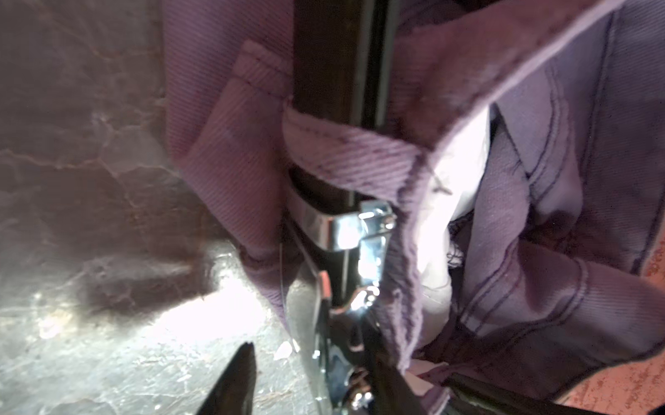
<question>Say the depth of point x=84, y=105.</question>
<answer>About 7.1 centimetres.</answer>
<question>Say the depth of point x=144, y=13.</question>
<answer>About 7.3 centimetres.</answer>
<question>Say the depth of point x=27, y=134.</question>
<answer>About 6.6 centimetres.</answer>
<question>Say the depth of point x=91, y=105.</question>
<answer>About 7.2 centimetres.</answer>
